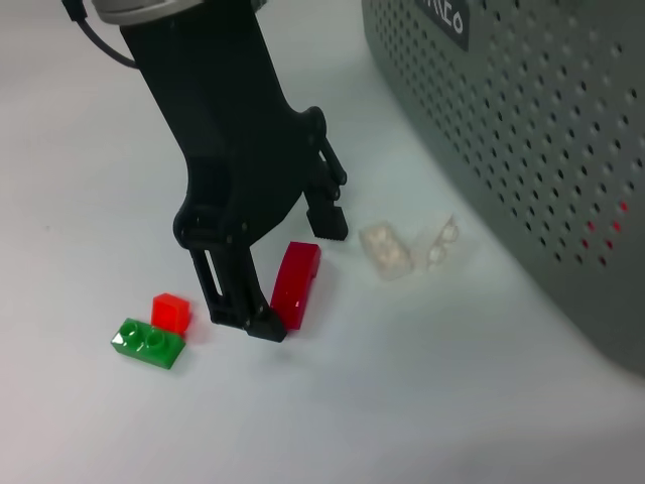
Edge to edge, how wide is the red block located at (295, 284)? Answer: 17 millimeters.
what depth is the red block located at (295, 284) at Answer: 300 millimeters.
